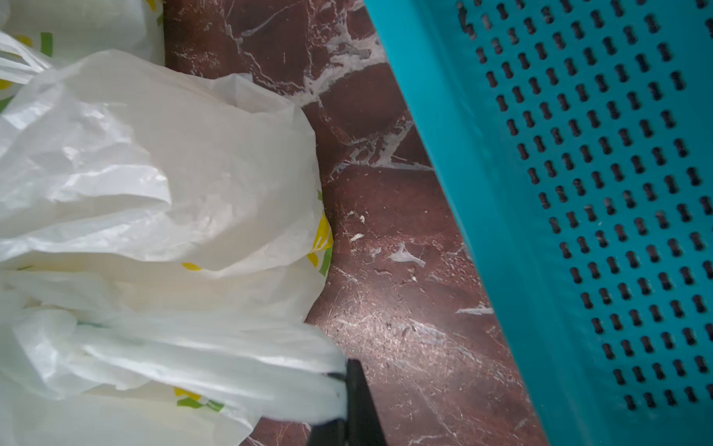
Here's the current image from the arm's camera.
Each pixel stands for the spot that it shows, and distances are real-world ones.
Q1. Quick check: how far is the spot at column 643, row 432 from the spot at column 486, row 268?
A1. Roughly 0.182 meters.

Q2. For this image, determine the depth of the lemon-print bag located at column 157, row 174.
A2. Roughly 0.085 meters.

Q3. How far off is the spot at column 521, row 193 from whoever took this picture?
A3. Roughly 0.168 meters.

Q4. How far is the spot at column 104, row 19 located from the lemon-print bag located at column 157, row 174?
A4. Roughly 0.207 meters.

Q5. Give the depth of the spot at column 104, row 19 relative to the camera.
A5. Roughly 0.190 meters.

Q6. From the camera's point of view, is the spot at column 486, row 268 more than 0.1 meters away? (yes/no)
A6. No.

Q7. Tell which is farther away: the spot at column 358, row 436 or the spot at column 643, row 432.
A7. The spot at column 643, row 432.

